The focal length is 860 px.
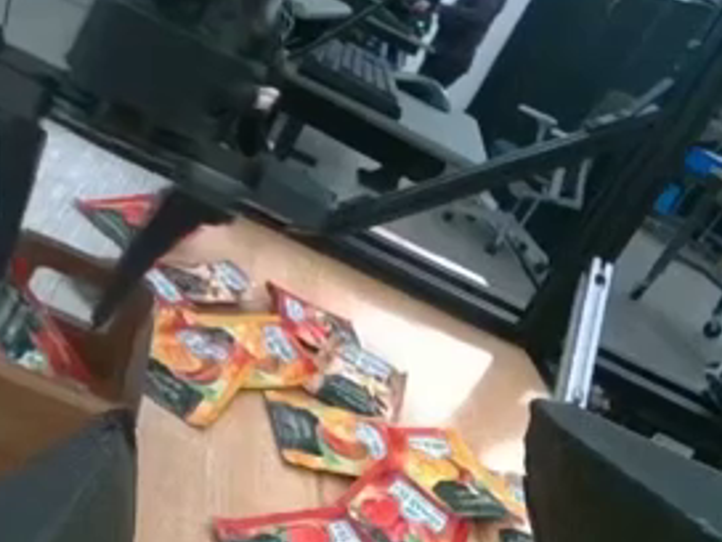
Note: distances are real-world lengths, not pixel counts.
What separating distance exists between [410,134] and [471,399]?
63.0 centimetres

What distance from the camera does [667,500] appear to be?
8.0cm

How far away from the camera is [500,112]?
4.805 m

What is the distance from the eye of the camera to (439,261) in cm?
85.2

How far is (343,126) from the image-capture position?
120.2 cm

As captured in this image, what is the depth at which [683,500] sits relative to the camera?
7.9cm

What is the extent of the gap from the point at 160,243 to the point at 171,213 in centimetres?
1.4

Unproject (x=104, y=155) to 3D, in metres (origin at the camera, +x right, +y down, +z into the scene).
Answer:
(-0.216, -0.097, 0.702)

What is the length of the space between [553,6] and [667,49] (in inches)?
24.33

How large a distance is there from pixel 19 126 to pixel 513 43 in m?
4.691

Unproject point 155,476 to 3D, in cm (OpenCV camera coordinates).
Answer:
(-9.2, 9.1, 37.2)

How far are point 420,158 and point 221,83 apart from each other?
93.8 cm

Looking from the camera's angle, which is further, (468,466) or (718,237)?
(718,237)

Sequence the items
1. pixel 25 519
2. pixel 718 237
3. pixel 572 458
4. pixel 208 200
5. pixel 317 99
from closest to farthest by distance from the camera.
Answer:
pixel 25 519
pixel 572 458
pixel 208 200
pixel 317 99
pixel 718 237

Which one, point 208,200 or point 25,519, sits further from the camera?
point 208,200

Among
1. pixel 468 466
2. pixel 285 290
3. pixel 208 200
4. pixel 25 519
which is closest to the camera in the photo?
pixel 25 519

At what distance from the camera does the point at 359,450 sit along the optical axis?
0.475m

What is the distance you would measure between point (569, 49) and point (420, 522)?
4560 mm

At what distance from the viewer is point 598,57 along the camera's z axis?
15.225 feet

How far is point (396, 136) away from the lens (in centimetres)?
120.4

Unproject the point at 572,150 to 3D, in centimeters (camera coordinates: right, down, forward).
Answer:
(17.6, -10.3, 76.1)

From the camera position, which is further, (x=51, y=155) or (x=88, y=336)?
(x=51, y=155)

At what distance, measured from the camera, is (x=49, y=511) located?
0.237ft
